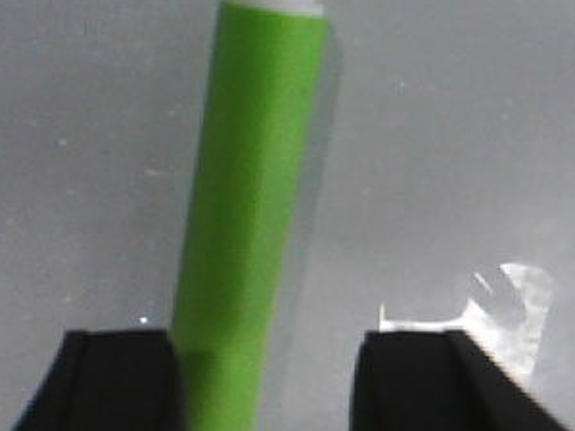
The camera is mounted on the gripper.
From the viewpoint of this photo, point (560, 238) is 149 mm away.
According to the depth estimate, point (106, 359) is 105 mm from the camera.
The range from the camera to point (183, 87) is 144 mm.
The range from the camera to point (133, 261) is 151 mm.
